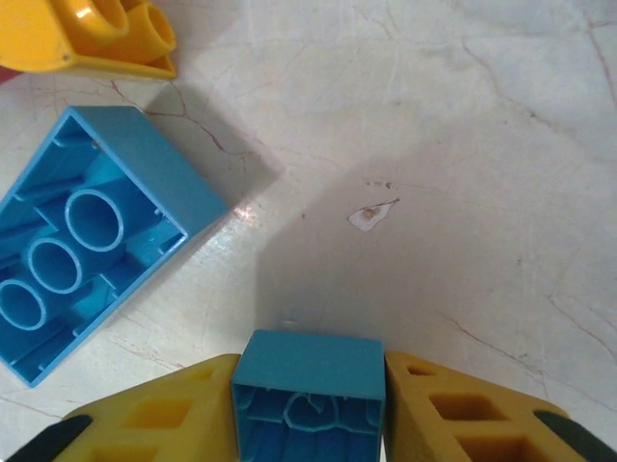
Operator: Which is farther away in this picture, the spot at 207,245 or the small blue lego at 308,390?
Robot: The spot at 207,245
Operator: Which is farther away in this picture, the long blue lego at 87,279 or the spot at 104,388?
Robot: The spot at 104,388
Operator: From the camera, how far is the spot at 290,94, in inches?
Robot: 3.2 in
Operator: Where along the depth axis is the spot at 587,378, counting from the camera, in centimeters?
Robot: 8.9 cm
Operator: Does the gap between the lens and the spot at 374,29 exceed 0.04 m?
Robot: Yes
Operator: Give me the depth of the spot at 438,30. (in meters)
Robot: 0.073 m
